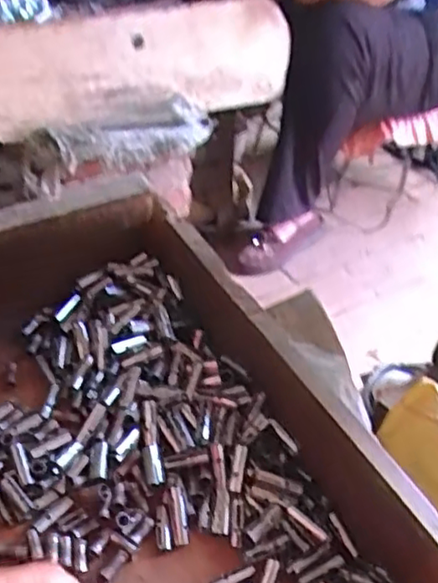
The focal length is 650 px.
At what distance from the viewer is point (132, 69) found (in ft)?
3.393

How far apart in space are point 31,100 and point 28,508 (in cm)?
70.0

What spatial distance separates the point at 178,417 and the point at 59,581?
22.1 centimetres

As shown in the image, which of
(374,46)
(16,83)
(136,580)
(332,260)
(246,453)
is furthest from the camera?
(332,260)

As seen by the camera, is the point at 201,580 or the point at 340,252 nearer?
the point at 201,580

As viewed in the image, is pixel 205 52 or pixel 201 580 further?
pixel 205 52

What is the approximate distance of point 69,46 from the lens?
995 mm

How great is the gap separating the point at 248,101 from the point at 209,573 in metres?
0.855

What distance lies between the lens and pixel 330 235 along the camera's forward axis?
1485 mm

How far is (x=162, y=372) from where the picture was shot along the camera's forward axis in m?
0.547

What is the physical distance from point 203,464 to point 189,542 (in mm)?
64

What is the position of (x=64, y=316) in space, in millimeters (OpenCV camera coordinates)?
(-145, 24, 601)

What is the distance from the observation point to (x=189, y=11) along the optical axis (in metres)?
1.038

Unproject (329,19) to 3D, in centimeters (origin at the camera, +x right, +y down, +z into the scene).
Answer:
(17.2, -43.0, 121.8)

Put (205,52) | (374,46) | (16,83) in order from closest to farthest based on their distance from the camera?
(16,83)
(205,52)
(374,46)

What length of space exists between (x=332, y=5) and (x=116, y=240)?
2.546 ft

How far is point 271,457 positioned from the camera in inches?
19.89

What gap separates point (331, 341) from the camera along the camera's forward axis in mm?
656

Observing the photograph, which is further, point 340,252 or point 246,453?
point 340,252

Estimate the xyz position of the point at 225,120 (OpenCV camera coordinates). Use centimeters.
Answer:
(0.5, -30.1, 129.5)

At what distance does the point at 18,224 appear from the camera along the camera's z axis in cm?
55.4

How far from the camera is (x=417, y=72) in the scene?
1.391m

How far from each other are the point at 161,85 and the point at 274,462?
2.443 ft
